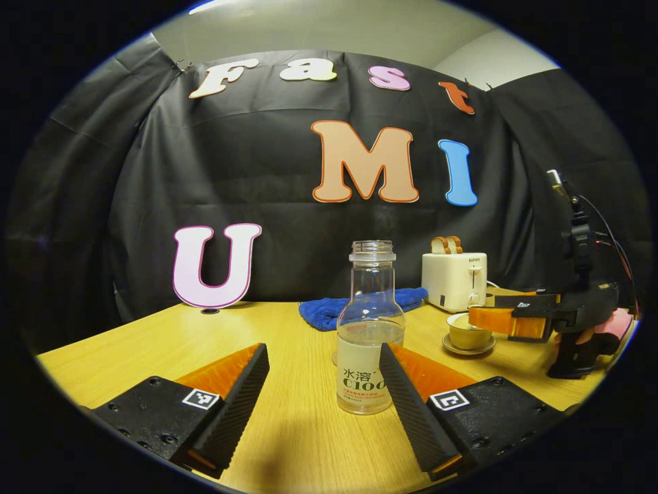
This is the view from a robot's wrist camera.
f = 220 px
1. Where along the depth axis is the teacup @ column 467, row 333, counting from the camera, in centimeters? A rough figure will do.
23 cm
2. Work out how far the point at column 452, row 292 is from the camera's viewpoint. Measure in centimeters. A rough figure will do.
43 cm
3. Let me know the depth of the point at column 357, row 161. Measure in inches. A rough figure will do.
24 in
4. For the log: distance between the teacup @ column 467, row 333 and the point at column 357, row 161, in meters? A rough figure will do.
0.58 m
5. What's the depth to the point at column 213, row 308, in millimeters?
515 mm
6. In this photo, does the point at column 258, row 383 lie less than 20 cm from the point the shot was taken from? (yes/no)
Yes
